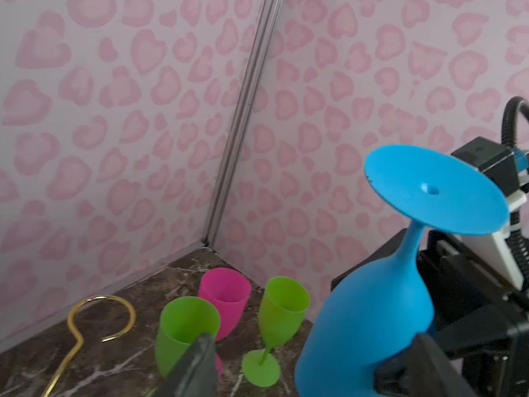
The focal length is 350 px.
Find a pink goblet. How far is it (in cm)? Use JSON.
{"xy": [226, 289], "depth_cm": 62.9}
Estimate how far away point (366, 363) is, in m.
0.206
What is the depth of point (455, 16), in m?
0.720
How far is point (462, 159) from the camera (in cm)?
22.5
